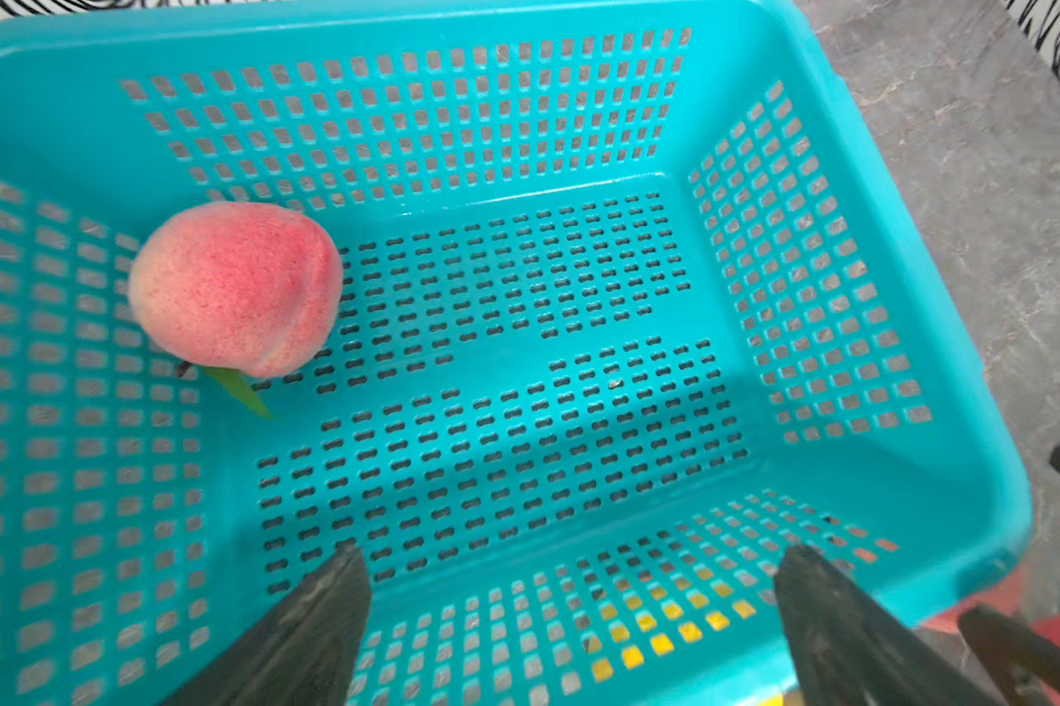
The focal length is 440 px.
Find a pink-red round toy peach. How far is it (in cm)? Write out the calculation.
Location: (237, 271)
Edges: (217, 366), (254, 203)
Span in pixels = sqrt((254 - 217)**2 + (366 - 203)**2) = 167 px
Real span ~ 6.6 cm
Depth = focal length * real span / span in pixels = 440 * 6.6 / 167 = 17.4 cm
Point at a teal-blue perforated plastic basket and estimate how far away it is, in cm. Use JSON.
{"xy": [643, 373], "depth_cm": 26.3}
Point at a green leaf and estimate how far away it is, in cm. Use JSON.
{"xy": [259, 409], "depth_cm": 22.5}
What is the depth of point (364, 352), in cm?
24.0
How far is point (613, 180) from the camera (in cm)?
29.5
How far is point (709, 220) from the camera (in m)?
0.281
